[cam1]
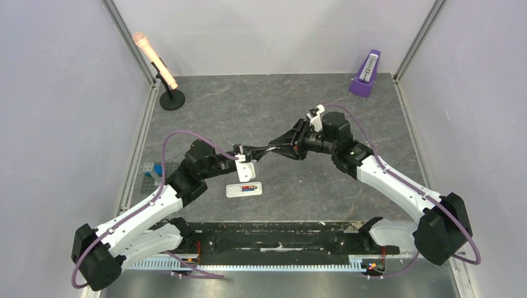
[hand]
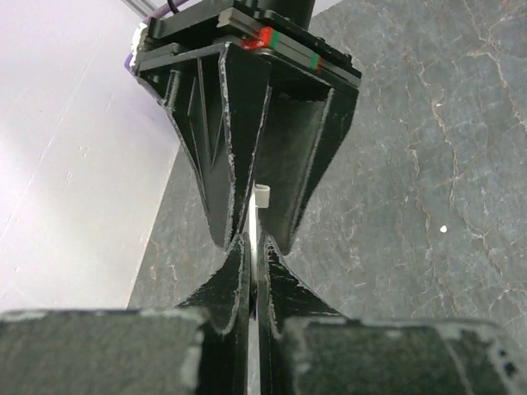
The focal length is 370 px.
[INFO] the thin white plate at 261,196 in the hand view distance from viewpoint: 17.3 centimeters.
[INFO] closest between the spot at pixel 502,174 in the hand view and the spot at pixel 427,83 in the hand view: The spot at pixel 502,174 in the hand view.
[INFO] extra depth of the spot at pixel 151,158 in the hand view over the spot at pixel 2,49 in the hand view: 18.0 centimeters.
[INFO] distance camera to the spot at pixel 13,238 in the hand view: 57.3 centimeters.
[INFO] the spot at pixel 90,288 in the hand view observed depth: 64.8 centimeters.
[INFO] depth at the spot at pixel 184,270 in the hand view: 61.6 centimeters.
